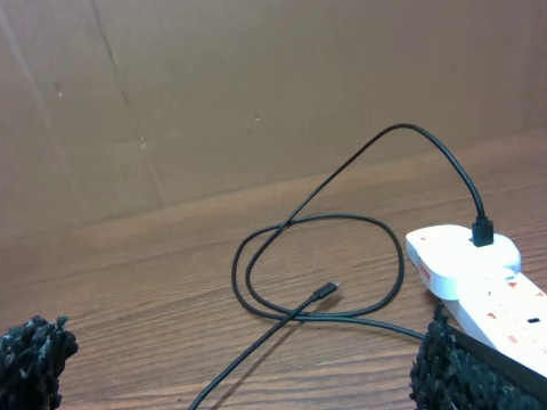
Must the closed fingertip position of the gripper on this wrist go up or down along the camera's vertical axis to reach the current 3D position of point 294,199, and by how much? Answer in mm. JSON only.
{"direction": "up", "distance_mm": 42}

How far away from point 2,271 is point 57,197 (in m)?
0.149

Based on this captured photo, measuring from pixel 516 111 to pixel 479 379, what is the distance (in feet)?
2.191

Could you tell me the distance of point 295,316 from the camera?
0.343m

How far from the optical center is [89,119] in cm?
56.9

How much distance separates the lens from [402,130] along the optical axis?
61.6cm

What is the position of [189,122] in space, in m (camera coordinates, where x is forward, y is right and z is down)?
(0.584, -0.135, -0.133)

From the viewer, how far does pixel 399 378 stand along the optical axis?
0.912 feet

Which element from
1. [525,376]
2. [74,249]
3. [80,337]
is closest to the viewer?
[525,376]

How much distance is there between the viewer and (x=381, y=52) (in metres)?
0.562

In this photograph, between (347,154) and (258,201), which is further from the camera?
(347,154)

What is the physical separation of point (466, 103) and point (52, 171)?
2.257ft

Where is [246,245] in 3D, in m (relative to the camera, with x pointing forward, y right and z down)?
(0.475, -0.035, 0.052)

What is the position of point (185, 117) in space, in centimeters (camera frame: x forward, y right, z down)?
(58.1, -14.2, -13.9)

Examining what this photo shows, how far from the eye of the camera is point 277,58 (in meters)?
0.554

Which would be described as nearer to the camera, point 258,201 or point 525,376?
point 525,376

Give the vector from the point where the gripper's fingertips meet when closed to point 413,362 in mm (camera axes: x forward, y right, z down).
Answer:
(192, 112, 84)

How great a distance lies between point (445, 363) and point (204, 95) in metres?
0.544

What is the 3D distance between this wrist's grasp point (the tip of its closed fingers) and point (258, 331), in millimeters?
260

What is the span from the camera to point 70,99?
1.822ft

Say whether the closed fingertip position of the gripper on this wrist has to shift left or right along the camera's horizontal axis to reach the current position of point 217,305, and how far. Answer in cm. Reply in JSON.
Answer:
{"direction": "left", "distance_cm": 5.1}

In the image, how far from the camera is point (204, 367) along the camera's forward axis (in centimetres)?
31.5

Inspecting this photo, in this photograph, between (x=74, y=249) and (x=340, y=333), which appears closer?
(x=340, y=333)

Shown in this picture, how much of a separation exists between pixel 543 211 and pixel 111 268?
52.3 cm

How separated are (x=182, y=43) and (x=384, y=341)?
47.2 centimetres

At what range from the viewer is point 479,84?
59.4cm

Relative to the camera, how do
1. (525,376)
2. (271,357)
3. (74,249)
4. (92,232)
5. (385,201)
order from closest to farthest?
(525,376)
(271,357)
(385,201)
(74,249)
(92,232)
